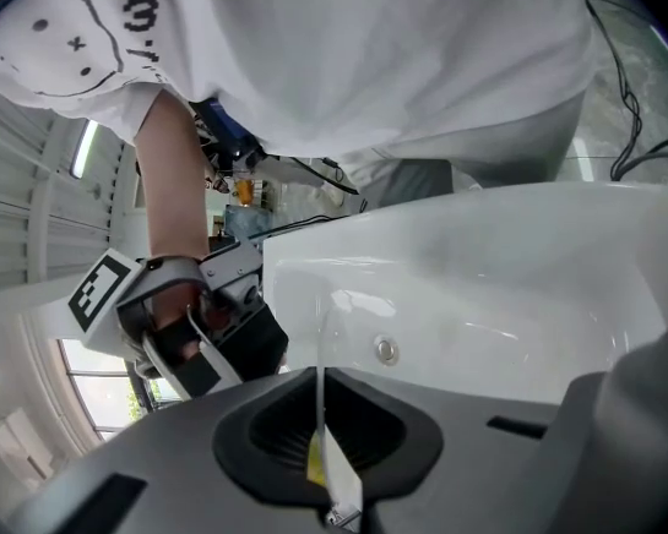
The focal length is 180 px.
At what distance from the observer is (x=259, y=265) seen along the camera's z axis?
137 millimetres

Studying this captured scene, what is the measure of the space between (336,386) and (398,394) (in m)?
0.033

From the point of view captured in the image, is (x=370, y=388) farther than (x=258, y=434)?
Yes

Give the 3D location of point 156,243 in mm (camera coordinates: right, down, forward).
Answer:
(-161, -25, 126)

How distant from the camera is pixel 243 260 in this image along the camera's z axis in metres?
0.132

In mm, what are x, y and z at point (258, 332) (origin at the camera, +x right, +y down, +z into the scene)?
(-59, 51, 131)

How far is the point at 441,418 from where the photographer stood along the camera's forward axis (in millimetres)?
49

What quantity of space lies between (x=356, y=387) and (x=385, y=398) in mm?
15

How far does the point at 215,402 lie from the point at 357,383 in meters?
0.063

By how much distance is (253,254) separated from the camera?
0.138 meters

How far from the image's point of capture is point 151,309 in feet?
0.278

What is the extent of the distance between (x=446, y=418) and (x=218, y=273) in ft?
0.483

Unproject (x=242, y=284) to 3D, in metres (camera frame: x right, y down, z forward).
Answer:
(-0.068, 0.013, 0.126)

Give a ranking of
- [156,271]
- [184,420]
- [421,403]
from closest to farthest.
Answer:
[184,420] < [421,403] < [156,271]

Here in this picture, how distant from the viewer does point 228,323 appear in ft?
0.387

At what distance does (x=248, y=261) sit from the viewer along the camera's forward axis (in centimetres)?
13.4

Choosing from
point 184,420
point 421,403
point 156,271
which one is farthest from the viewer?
point 156,271

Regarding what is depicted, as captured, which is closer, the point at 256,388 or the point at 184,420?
the point at 184,420

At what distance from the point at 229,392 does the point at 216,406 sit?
11 mm

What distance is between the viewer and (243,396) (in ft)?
0.202

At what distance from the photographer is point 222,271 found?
0.387 feet

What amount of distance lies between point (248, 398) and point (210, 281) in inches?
3.26
